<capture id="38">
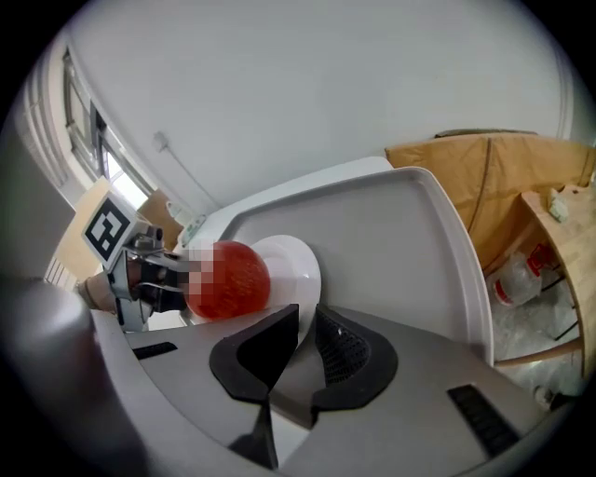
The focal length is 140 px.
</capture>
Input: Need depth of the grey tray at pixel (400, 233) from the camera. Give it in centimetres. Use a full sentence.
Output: From where the picture was taken, the grey tray at pixel (400, 233) is about 13.2 cm away.
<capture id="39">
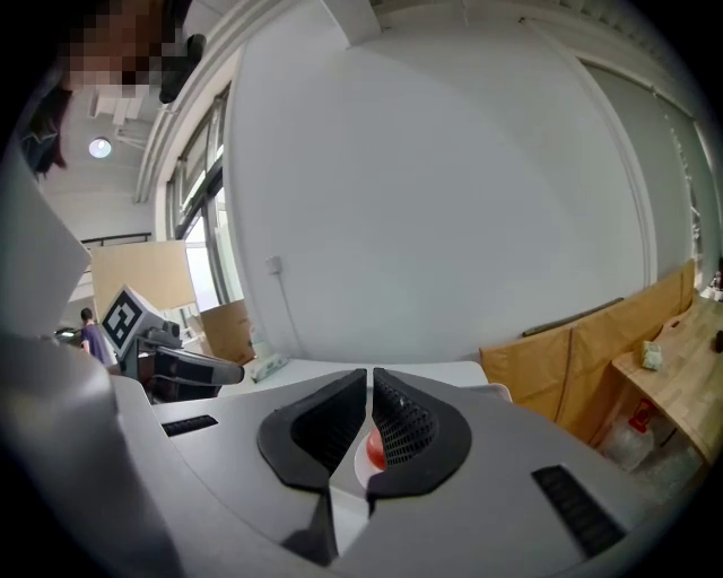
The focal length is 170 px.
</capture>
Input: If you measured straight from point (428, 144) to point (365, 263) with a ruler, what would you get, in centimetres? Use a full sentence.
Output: Taking depth into account, point (428, 144) and point (365, 263) are 53.2 cm apart.
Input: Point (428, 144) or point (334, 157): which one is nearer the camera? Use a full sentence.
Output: Of point (428, 144) and point (334, 157), nearest the camera position is point (428, 144).
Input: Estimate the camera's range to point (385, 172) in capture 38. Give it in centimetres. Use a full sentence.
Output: Looking through the camera, point (385, 172) in capture 38 is about 17.2 cm away.
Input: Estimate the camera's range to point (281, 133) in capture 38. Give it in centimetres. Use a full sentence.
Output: The range from the camera to point (281, 133) in capture 38 is 42.4 cm.
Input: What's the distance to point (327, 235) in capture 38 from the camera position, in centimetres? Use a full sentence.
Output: From where the picture was taken, point (327, 235) in capture 38 is about 17.9 cm away.
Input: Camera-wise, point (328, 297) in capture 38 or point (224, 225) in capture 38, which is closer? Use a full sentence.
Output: Of point (328, 297) in capture 38 and point (224, 225) in capture 38, the lower depth value goes to point (328, 297) in capture 38.
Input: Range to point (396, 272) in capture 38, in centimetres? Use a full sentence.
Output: Measured from the camera, point (396, 272) in capture 38 is 11.3 cm away.
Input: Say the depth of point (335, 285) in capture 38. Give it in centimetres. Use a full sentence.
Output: Seen from the camera, point (335, 285) in capture 38 lies at a depth of 13.4 cm.
